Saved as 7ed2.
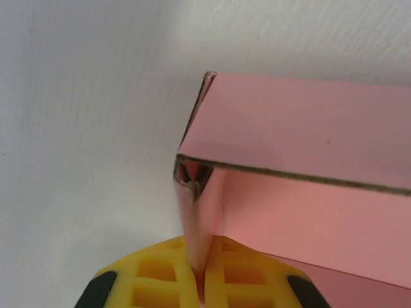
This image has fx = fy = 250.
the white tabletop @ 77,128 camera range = 5.4 inches
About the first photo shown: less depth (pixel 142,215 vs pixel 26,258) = Pixel 142,215
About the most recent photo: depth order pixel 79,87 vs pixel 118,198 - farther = Pixel 118,198
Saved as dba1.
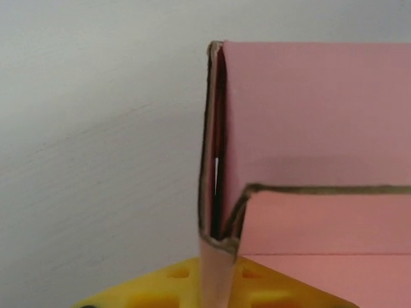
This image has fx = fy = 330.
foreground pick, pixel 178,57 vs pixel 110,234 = Pixel 110,234
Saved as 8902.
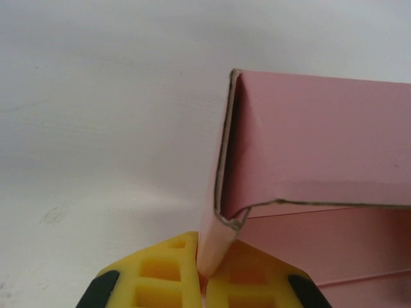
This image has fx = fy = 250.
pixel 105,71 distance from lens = 7.6 inches
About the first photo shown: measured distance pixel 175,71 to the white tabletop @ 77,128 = 2.6 inches
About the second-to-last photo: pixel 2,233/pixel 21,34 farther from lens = Pixel 21,34
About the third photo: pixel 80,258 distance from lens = 6.5 inches
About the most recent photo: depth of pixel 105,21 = 7.9 inches
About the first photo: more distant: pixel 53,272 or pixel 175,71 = Pixel 53,272
